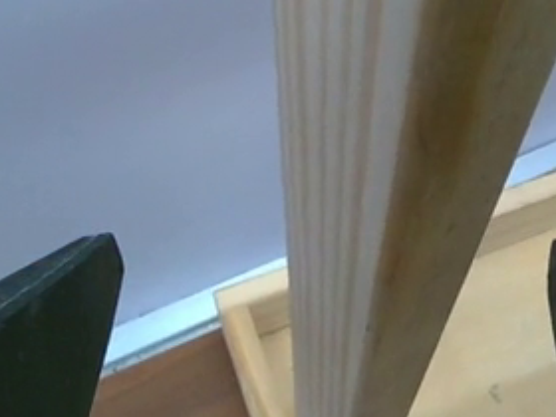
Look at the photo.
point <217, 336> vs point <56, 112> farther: point <217, 336>
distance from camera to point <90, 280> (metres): 0.141
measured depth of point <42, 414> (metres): 0.123
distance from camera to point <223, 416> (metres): 0.460
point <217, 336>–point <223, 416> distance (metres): 0.048
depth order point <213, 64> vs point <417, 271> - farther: point <213, 64>
